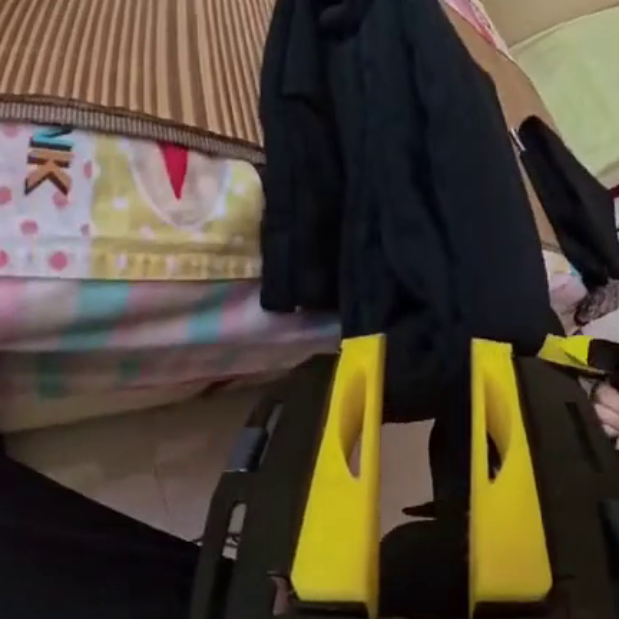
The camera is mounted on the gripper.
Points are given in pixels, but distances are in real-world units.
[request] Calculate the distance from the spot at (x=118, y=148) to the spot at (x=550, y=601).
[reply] Around 25.4 centimetres, point to point.
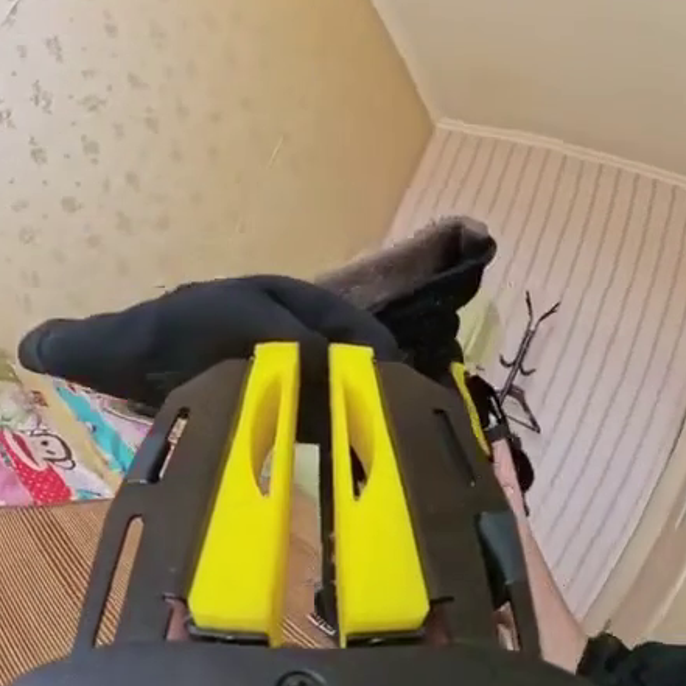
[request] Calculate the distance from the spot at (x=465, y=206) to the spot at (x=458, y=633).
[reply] Around 255.3 centimetres, point to point.
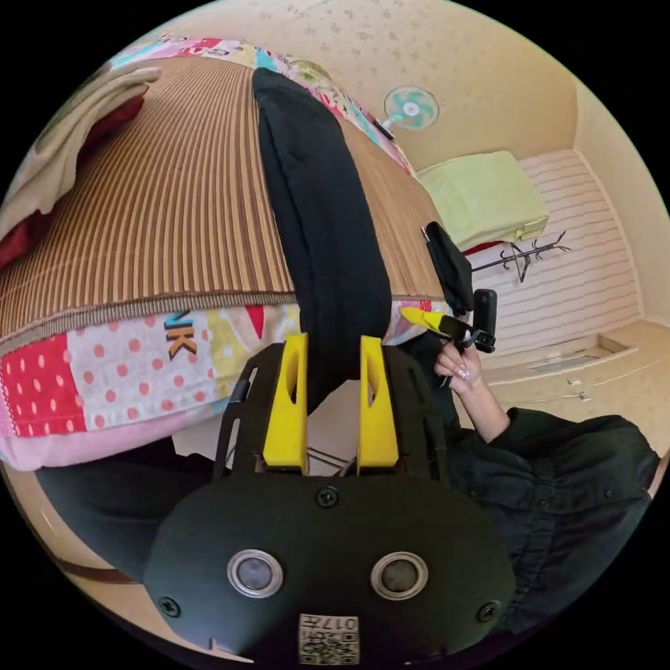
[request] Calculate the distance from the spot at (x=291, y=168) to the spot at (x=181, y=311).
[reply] Around 21.0 centimetres, point to point.
